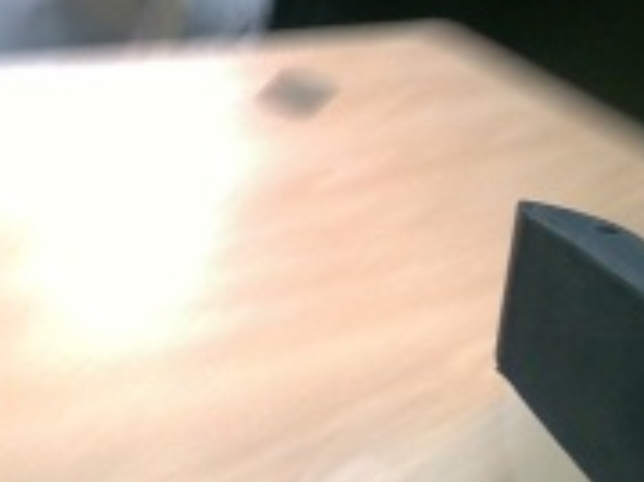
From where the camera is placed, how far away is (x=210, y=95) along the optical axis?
557 millimetres

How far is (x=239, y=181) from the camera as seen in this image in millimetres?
475

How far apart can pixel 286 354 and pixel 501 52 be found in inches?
53.15

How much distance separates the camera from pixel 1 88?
1.593ft

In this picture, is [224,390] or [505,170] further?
[505,170]

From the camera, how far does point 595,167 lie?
0.633m

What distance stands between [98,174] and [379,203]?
0.174 metres

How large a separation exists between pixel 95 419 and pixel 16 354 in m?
0.046

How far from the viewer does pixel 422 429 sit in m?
0.355

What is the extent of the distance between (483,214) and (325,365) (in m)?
0.200

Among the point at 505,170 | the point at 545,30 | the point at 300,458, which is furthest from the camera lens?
the point at 545,30

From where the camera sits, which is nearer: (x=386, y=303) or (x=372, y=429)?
(x=372, y=429)

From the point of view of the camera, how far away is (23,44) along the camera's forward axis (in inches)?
69.98

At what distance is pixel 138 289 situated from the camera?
1.209 ft

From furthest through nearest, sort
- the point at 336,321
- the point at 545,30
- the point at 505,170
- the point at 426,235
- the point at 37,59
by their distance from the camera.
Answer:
1. the point at 37,59
2. the point at 545,30
3. the point at 505,170
4. the point at 426,235
5. the point at 336,321

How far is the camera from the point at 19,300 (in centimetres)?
33.8

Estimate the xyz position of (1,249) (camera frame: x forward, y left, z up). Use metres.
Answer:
(0.361, 0.156, -0.005)

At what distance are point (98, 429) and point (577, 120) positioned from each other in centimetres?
52.8

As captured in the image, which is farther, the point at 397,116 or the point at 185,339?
the point at 397,116

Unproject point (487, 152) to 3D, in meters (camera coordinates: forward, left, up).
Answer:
(0.602, -0.116, 0.065)

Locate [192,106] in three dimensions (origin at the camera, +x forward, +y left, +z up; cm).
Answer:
(53.6, 9.0, 9.4)

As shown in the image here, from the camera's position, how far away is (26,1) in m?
1.977

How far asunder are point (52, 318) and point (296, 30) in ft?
4.509
